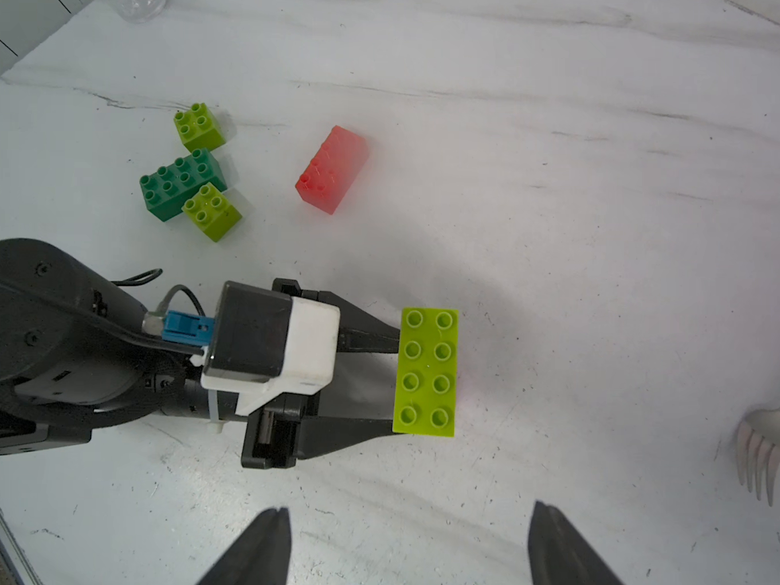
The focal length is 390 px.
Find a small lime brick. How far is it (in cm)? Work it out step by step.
Location: (212, 212)
Opposite edges: (195, 195), (228, 229)
Span in the image = √((228 − 195)² + (229 − 195)²) = 47 px
Actual span ≈ 3.8 cm
Depth = focal length × actual span ÷ span in the image = 390 × 3.8 ÷ 47 = 31.5 cm
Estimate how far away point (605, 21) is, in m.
0.363
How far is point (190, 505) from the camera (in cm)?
27.4
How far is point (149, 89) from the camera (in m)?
0.393
